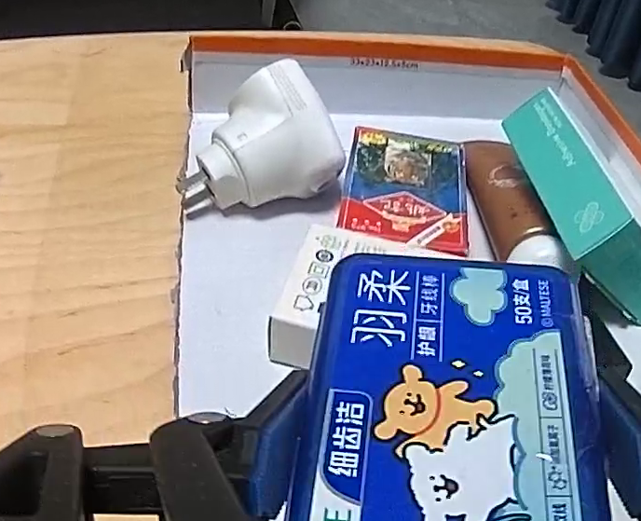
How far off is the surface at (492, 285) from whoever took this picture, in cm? 15.2
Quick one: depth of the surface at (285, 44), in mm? 371
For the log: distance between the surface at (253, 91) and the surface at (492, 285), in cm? 19.5
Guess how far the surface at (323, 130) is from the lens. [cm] 31.3
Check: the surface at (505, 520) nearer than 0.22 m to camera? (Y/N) Y
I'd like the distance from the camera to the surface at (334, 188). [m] 0.346
